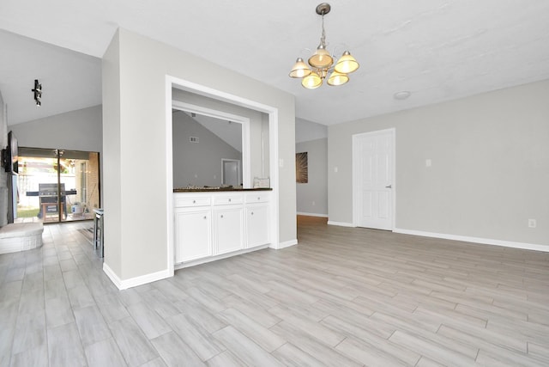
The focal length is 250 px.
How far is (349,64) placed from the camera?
206cm

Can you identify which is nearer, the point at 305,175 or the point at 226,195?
the point at 226,195

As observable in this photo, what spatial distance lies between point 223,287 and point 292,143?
253 centimetres

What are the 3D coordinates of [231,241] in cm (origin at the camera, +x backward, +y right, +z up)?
(-337, -59, -79)

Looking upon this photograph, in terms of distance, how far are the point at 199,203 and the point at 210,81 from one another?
60.1 inches

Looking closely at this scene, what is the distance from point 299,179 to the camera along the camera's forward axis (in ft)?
28.3

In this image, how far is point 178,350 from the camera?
148 cm

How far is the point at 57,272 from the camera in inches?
113

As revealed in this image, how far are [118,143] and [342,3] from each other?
2.43m

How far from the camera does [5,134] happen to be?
4.69 m

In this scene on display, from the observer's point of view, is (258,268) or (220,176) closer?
(258,268)

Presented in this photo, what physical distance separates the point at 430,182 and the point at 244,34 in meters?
4.19

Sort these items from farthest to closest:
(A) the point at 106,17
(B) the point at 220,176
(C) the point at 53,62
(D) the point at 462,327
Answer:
1. (B) the point at 220,176
2. (C) the point at 53,62
3. (A) the point at 106,17
4. (D) the point at 462,327

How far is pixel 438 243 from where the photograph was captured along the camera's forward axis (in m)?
4.15

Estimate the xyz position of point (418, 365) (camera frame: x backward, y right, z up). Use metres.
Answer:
(-1.34, 0.77, -0.98)

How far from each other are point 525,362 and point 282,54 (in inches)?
128

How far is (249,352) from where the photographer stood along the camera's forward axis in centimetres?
146

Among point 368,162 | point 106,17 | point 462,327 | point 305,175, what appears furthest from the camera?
point 305,175

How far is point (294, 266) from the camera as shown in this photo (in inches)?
118

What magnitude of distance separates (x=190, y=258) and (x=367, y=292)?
196cm

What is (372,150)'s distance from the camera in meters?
5.54

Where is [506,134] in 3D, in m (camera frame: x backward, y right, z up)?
(-3.98, 3.71, 0.78)

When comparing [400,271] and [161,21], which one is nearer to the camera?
[161,21]
